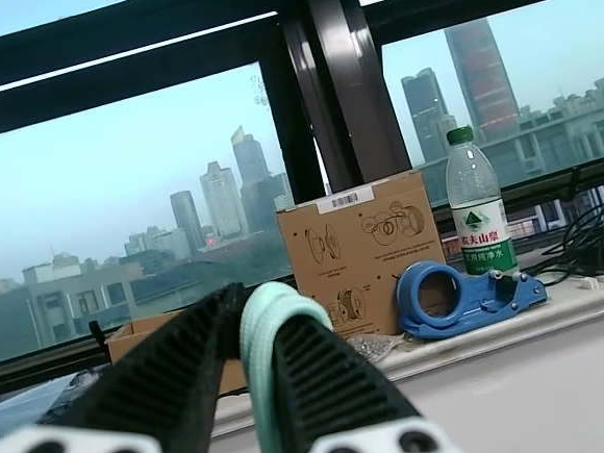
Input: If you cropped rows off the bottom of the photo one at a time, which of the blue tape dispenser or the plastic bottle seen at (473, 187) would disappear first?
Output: the blue tape dispenser
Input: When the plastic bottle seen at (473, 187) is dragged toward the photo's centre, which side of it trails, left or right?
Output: right
